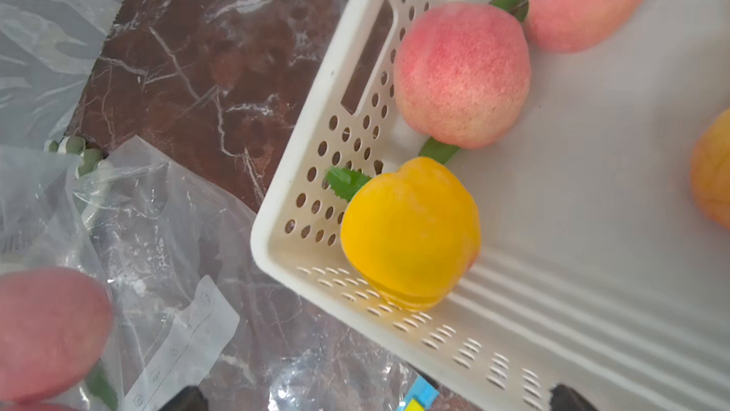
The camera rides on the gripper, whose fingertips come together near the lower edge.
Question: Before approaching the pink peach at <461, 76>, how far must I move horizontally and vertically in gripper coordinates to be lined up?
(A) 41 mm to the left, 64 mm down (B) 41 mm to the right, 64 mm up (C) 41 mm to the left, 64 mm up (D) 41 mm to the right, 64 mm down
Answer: (B)

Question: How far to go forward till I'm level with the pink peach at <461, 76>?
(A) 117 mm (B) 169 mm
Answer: (A)

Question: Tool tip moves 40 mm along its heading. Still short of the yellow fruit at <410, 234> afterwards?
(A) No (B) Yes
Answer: (B)

